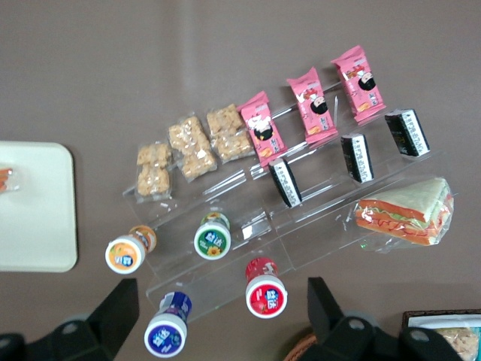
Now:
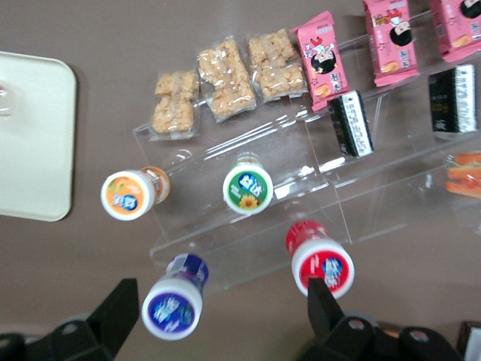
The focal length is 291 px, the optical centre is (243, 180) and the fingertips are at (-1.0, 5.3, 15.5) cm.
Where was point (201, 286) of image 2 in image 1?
[185, 316]
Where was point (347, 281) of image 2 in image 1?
[282, 303]
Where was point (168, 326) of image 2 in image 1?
[164, 348]
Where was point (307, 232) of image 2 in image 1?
[256, 269]
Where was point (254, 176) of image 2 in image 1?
[215, 233]
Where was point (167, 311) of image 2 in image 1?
[162, 338]
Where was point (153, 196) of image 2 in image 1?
[144, 252]
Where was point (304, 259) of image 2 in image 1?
[251, 291]
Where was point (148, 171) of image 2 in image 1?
[138, 232]
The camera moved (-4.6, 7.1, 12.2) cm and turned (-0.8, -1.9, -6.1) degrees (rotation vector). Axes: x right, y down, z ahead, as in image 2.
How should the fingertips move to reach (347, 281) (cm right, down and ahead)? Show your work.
In image 1: (282, 303)
Lens distortion: small
Without the rotation = (282, 303) rotated by (0.8, 1.9, 6.1) degrees = (279, 303)
Parallax in x = 279 - 347 = -68 px
Pixels from centre = 279 - 243 = 36 px
Depth = (focal length × move right - pixels from centre × move ahead) / parallax = (291 × (-4.6) - 36 × 12.2) / (-68) = (-1338.6 - 439.2) / (-68) = -1777.8 / (-68) = 26.1 cm
Right of the camera = (x - centre x) × depth / focal length = (347 - 243) × 26.1 / 291 = 9.3 cm
Down from the camera = (y - centre y) × depth / focal length = (281 - 180) × 26.1 / 291 = 9.1 cm
Offset = (right, down, depth) - fingertips = (9.3, 9.1, 26.1) - (-1.0, 5.3, 15.5) = (10.3, 3.8, 10.6) cm
Between the fingers? no
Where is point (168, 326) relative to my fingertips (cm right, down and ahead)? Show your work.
In image 1: (164, 348)
Lens distortion: small, but there's too little parallax to triangulate reliably
Depth ≈ 26.9 cm
Right of the camera = (x - centre x) × depth / focal length = (168 - 243) × 26.9 / 291 = -6.9 cm
Down from the camera = (y - centre y) × depth / focal length = (326 - 180) × 26.9 / 291 = 13.5 cm
Offset = (right, down, depth) - fingertips = (-6.9, 13.5, 26.9) - (-1.0, 5.3, 15.5) = (-5.9, 8.2, 11.4) cm
Between the fingers? no
